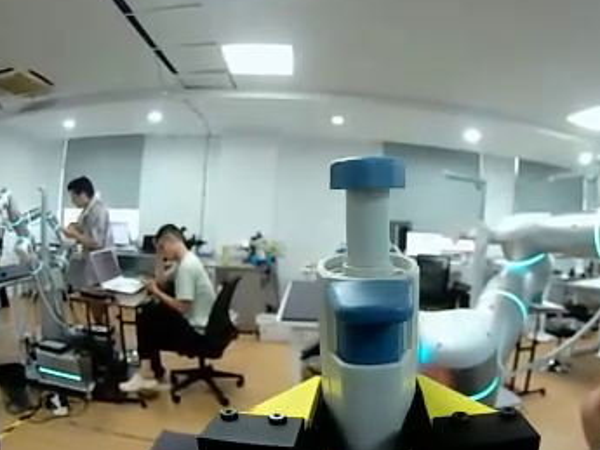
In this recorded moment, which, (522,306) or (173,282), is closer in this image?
(522,306)

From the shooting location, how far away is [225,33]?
2.52 meters

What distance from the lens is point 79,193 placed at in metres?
2.81

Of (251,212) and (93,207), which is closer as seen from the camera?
(93,207)

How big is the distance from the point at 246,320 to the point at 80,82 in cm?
316.7

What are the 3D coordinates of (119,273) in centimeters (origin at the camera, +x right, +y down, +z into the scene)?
(-139.0, 34.7, 255.8)

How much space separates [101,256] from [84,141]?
13.281 feet

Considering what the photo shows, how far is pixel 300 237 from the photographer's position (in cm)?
540.8

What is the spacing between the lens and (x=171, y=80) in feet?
11.38

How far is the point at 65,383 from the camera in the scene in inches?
79.43

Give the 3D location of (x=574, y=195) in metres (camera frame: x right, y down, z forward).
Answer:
(5.077, -0.623, 5.505)

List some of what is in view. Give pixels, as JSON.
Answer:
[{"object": "pipette", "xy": [371, 311]}]

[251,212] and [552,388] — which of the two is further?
[251,212]

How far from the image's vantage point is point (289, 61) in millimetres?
2969

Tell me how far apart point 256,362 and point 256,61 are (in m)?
2.61

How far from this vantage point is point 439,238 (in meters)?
5.25

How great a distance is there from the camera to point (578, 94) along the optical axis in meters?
2.68

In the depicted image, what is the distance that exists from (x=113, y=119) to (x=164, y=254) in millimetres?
2969
